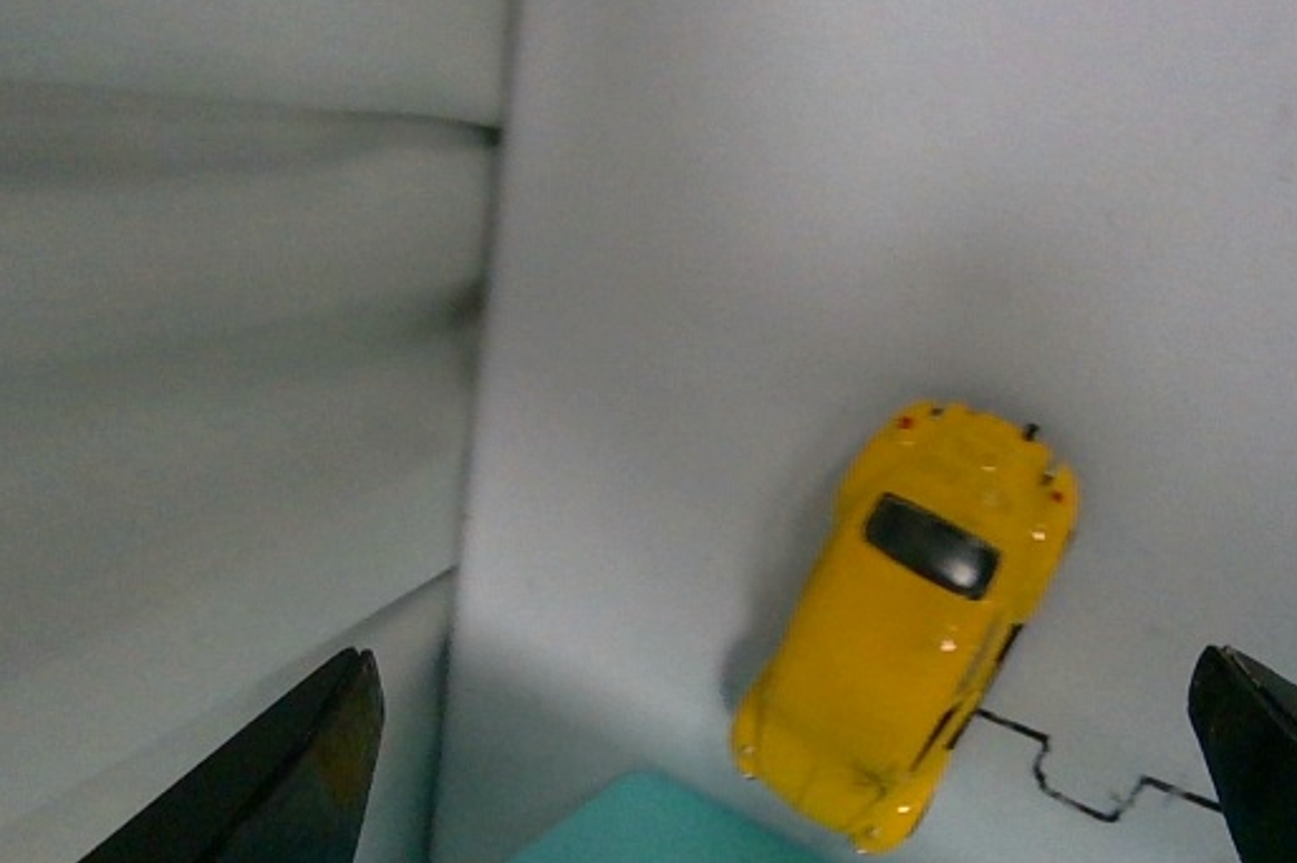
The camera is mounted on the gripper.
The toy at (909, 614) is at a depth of 19 centimeters.
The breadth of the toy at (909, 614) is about 4 centimeters.
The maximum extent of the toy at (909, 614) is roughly 10 centimeters.
